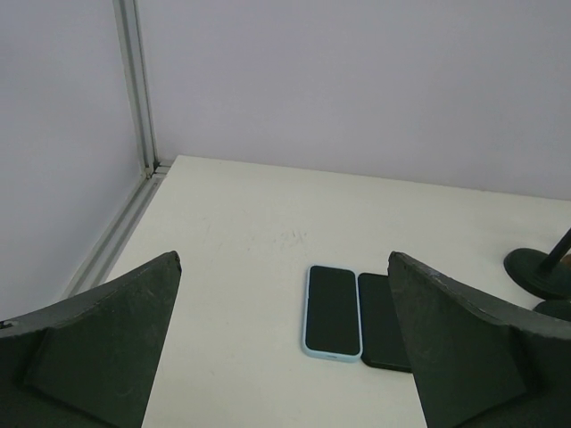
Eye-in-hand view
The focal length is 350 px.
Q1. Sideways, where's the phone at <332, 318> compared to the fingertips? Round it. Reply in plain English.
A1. Probably 0.06 m right.

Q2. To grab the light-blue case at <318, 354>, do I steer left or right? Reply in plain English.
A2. I'm going with right.

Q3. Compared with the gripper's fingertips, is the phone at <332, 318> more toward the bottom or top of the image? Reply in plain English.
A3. The phone at <332, 318> is closer to the bottom edge than the gripper's fingertips.

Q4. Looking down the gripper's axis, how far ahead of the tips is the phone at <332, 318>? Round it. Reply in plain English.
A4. Looks like 0.11 m.

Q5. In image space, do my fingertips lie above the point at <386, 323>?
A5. Yes.

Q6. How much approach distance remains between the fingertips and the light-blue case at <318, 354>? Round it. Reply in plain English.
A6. 0.06 m in the pointing direction.

